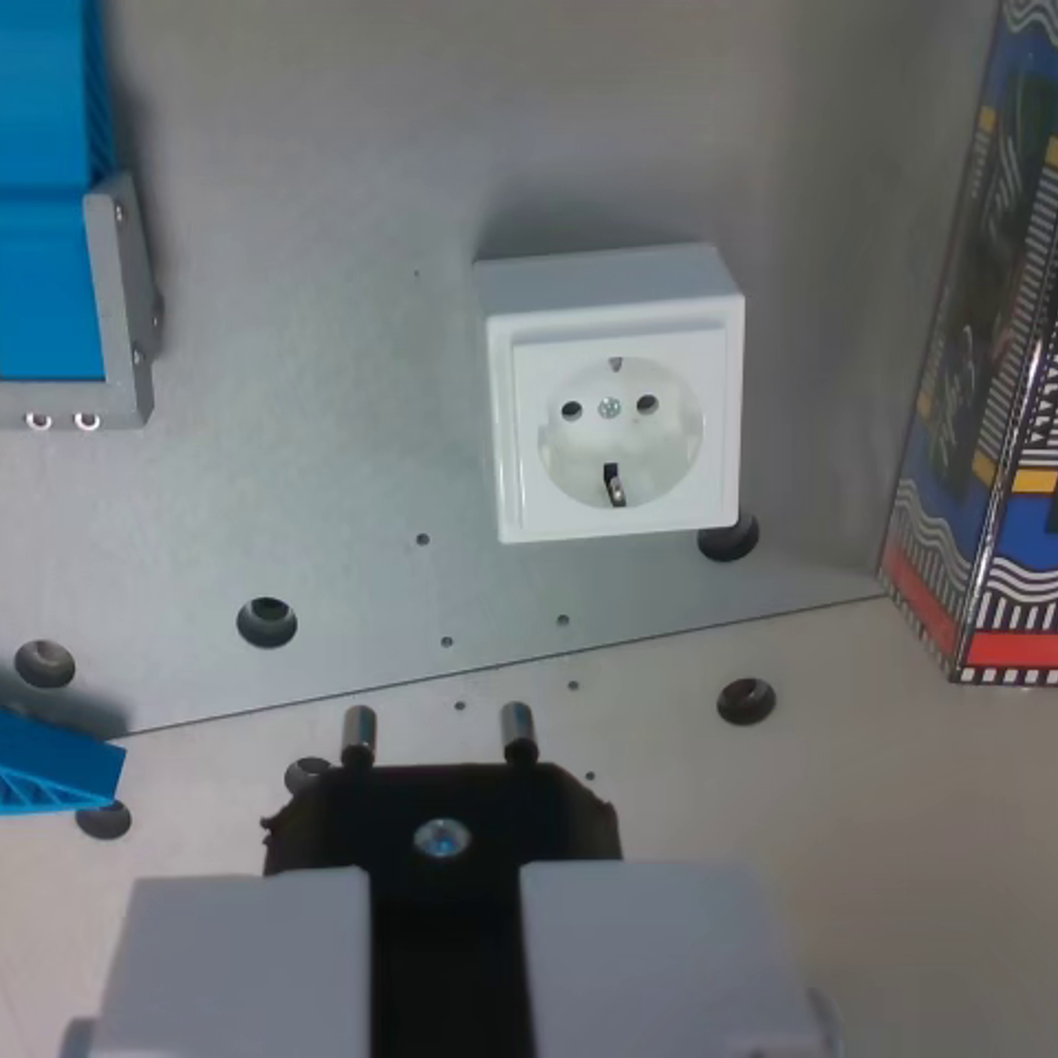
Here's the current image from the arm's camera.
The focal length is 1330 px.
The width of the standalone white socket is 6.0 centimeters.
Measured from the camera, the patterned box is 32.9 centimeters away.
